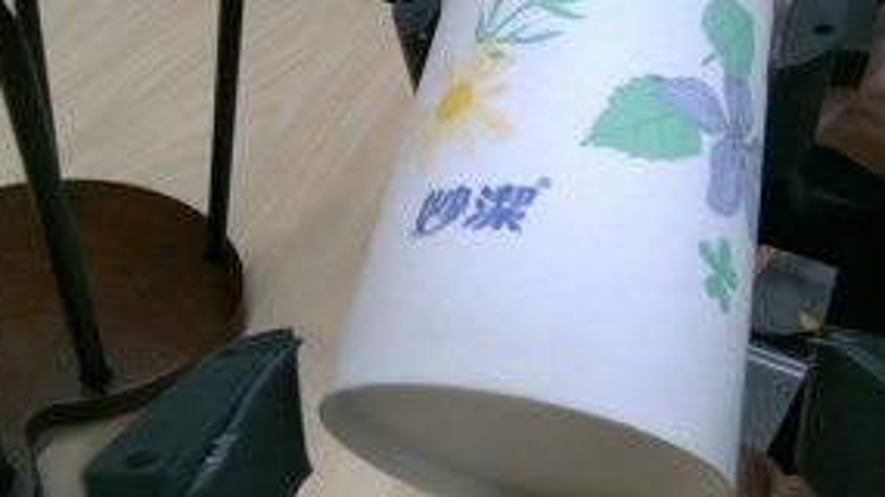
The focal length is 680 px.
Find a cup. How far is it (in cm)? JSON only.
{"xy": [535, 389], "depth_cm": 6.5}
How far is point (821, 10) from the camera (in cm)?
10.7
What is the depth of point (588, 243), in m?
0.068
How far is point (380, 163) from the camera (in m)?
0.338
